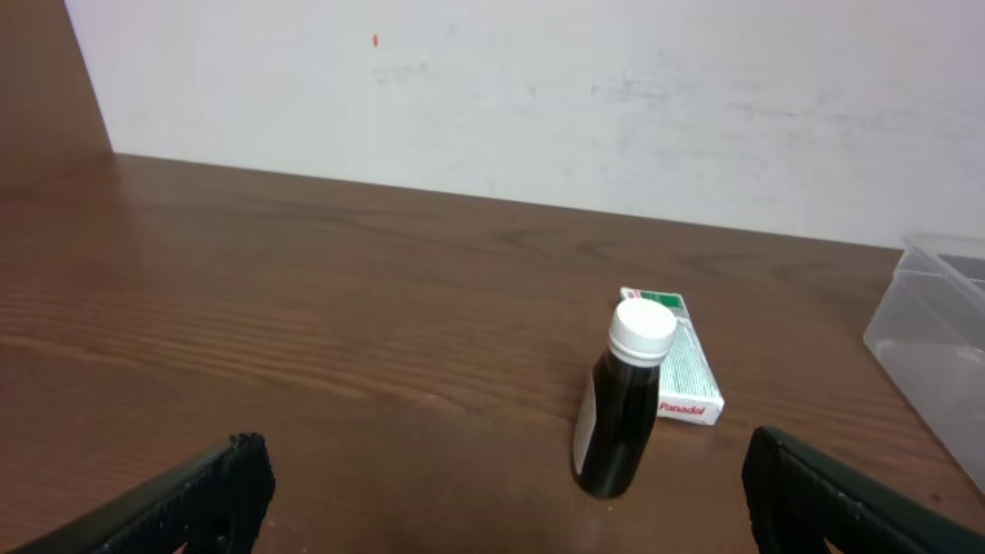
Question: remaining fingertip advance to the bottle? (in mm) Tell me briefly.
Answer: Approx. 123 millimeters.

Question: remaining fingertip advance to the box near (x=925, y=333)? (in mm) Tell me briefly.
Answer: Approx. 241 millimeters.

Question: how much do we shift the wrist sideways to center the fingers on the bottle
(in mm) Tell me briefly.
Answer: Roughly 61 millimeters to the right for the bottle.

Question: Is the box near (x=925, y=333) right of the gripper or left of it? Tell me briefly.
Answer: From what I can see, right.

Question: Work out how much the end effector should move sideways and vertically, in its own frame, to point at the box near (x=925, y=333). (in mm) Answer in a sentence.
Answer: You'd move 318 millimeters to the right and 126 millimeters down.

